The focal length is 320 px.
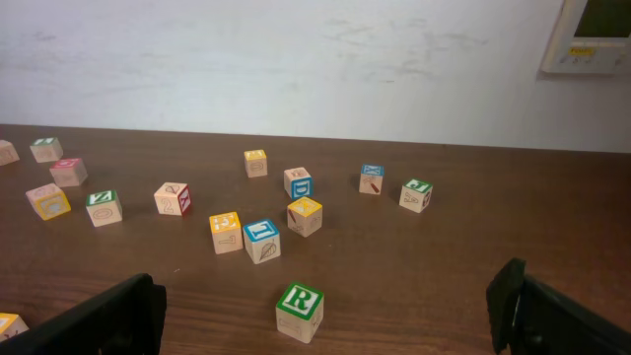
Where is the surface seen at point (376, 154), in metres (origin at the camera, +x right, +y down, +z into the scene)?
(0.113, -0.040, 0.572)

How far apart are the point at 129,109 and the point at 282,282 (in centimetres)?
51.5

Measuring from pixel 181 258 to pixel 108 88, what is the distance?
0.45 meters

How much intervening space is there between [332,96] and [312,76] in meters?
0.05

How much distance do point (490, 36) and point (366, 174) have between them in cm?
32.2

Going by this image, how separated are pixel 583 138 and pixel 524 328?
2.284 feet

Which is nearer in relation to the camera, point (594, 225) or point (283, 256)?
point (283, 256)

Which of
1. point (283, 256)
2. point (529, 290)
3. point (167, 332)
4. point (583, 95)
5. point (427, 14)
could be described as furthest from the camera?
point (583, 95)

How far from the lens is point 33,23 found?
562mm

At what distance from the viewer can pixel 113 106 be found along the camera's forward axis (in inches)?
24.73

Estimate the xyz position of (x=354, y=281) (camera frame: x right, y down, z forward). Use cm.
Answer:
(4.1, 10.4, 31.7)

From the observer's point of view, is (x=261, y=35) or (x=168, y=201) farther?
(x=261, y=35)

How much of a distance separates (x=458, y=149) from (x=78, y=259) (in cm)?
60.0

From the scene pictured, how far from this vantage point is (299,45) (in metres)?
0.55

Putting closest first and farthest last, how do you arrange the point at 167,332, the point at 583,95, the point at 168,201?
1. the point at 167,332
2. the point at 168,201
3. the point at 583,95

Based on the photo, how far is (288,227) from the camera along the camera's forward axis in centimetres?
38.8

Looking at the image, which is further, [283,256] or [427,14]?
[427,14]

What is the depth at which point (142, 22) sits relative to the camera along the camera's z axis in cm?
54.8

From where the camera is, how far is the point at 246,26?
54.0 cm

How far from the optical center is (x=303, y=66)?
56.5 cm

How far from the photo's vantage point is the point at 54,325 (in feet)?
0.20

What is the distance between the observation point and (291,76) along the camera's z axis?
0.58 m

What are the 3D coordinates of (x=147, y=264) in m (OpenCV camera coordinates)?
(-0.173, 0.092, 0.332)
